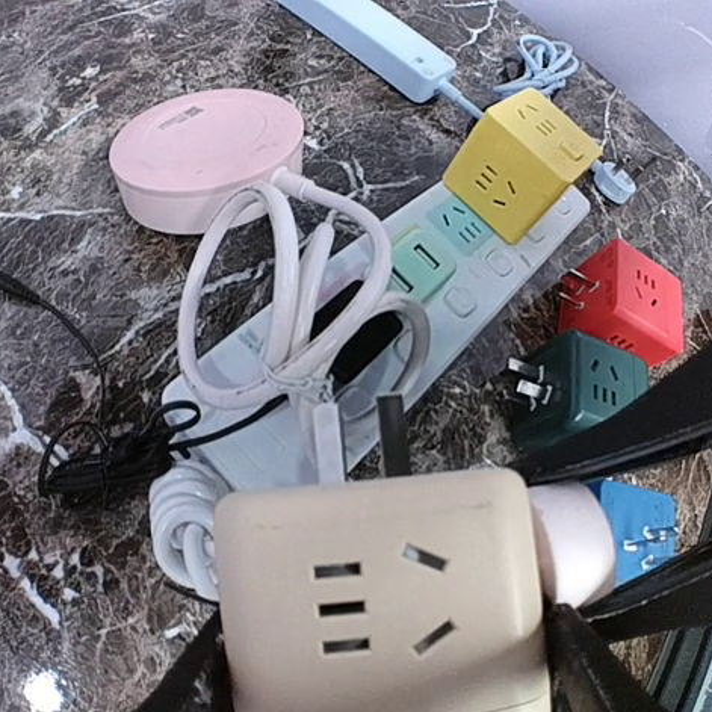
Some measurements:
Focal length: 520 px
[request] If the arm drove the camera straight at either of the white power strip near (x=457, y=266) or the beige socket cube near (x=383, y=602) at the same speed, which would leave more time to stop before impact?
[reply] the white power strip
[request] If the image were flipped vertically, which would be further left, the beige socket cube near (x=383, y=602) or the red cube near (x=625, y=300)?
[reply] the beige socket cube
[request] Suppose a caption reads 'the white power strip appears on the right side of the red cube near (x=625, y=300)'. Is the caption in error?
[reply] yes
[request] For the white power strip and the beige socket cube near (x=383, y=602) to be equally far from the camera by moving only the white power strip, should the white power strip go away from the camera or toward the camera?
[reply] toward the camera
